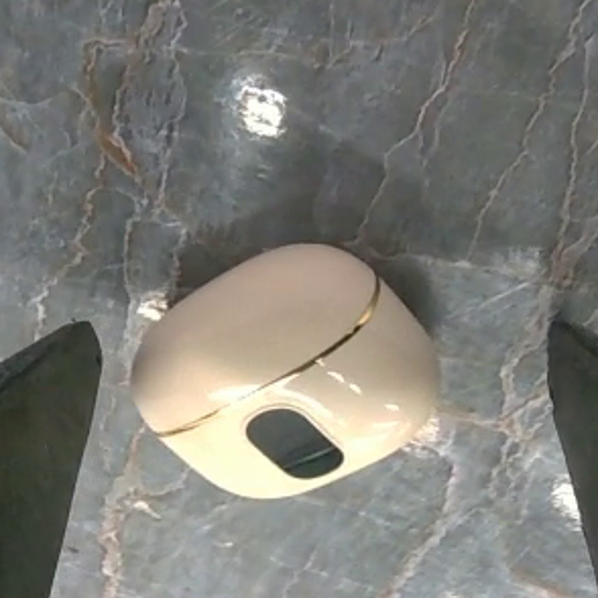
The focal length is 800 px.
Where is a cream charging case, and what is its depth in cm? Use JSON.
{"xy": [291, 371], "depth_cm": 13.1}
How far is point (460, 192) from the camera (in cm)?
13.8
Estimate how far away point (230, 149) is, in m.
0.14
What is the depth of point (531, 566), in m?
0.19
